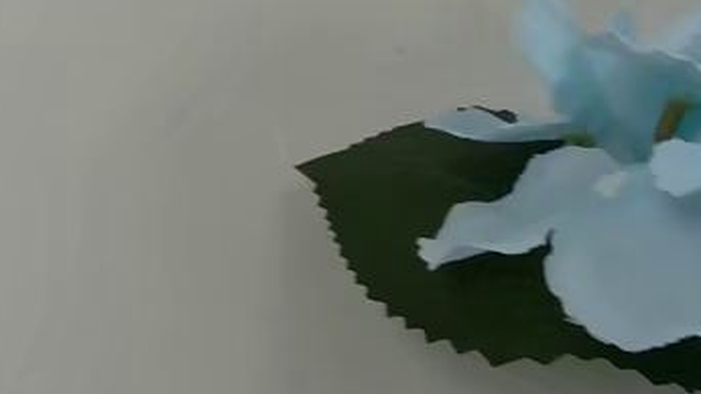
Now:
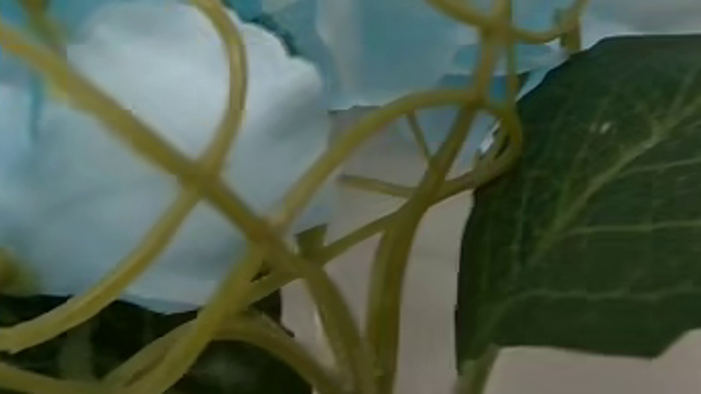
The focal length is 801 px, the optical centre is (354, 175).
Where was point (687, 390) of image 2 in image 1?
out of view
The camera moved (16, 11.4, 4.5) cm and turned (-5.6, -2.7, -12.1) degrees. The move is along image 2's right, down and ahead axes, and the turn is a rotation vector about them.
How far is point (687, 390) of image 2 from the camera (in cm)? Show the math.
Same point in image 1: out of view, so can't triangulate
Estimated depth ≈ 13.8 cm
